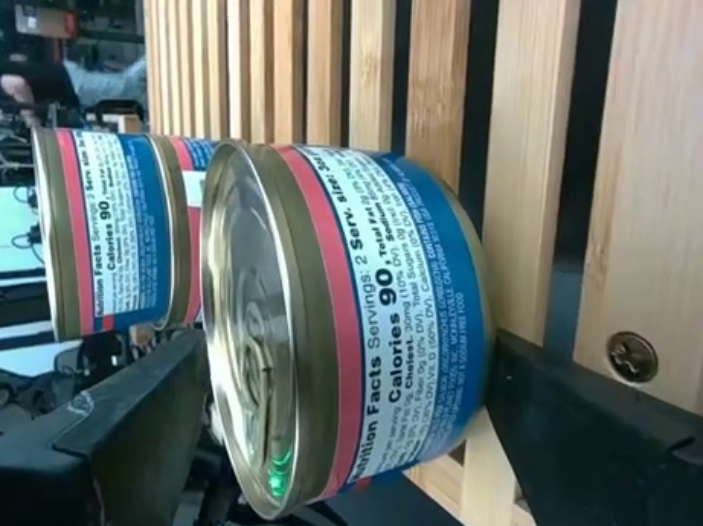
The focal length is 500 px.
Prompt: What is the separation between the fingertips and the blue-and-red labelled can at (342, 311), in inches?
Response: The gap from the gripper tips to the blue-and-red labelled can at (342, 311) is around 0.9 inches.

